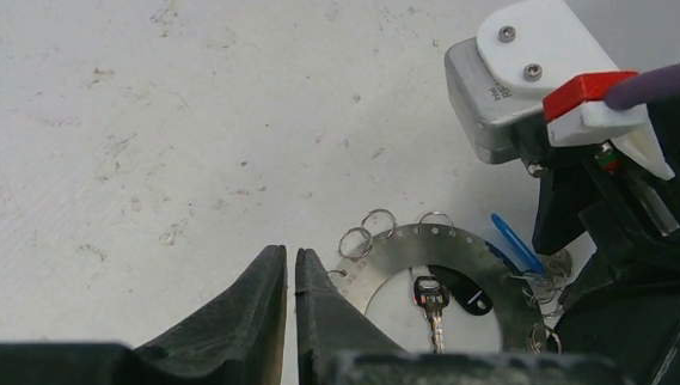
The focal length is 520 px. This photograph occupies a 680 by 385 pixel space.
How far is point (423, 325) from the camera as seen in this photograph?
323 mm

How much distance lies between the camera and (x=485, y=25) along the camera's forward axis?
0.18m

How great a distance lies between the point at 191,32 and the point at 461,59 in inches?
10.59

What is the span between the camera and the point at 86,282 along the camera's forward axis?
0.32 meters

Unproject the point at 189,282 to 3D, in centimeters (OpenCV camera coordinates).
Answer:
(-9.5, 5.7, 32.0)

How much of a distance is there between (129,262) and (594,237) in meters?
0.26

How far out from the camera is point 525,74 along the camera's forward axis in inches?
6.40

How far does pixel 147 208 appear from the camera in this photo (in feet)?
1.10

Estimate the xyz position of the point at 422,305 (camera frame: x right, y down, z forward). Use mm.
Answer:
(50, 70, 322)

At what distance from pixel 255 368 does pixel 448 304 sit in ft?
0.86

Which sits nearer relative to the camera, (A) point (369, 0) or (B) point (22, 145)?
(B) point (22, 145)

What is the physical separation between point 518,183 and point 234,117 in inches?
7.93

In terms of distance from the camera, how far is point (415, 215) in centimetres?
34.8

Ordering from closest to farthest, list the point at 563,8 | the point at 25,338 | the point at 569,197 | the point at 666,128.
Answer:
the point at 563,8 → the point at 666,128 → the point at 569,197 → the point at 25,338

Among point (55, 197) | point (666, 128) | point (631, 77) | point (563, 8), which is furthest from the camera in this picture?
point (55, 197)

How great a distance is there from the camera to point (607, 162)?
0.638 feet

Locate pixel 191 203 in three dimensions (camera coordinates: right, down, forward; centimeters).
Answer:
(-9.8, 0.8, 33.8)

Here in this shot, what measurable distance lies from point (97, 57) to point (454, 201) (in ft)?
0.91

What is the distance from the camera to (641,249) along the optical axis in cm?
18.7

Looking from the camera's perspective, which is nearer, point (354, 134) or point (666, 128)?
point (666, 128)

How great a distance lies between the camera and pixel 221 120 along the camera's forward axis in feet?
1.19

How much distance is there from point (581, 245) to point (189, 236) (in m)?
0.26

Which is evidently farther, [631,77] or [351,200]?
[351,200]
